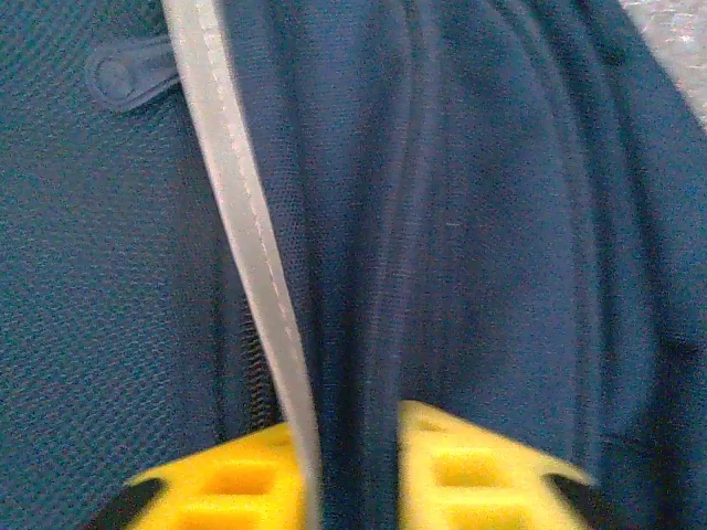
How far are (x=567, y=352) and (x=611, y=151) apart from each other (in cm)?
5.6

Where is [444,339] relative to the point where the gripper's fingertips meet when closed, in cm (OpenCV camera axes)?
(2.0, -1.9, 0.1)

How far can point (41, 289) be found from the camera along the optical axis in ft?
0.275

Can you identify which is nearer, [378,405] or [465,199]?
[378,405]

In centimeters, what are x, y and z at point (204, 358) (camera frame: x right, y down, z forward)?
(-2.8, 1.8, 8.5)

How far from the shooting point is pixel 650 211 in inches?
4.26

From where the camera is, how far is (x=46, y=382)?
0.082 metres

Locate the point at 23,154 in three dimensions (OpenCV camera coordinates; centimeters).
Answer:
(-6.5, -2.3, 8.7)

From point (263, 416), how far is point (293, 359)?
0.068 feet

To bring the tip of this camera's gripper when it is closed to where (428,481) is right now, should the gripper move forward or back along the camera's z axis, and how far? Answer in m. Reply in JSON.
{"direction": "back", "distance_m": 0.031}

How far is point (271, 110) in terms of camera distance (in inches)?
3.39

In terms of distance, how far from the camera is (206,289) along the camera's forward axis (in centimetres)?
8.6

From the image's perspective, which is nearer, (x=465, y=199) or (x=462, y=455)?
(x=462, y=455)

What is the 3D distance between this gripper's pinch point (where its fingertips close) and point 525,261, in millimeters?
54

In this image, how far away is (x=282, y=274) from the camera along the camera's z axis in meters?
0.076

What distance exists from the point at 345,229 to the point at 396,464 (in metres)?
0.045

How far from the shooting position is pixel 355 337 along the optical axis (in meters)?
0.082

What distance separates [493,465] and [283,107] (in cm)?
7.6

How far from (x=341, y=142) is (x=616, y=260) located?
0.074 meters

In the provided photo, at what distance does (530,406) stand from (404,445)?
0.035 m

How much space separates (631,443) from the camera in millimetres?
100

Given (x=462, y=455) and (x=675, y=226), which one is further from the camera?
(x=675, y=226)

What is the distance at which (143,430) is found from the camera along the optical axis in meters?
0.080

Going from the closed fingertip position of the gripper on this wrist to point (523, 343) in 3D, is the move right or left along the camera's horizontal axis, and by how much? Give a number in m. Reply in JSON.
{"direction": "right", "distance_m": 0.037}

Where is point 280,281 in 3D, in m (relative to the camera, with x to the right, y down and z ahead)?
(-0.012, 0.003, 0.074)
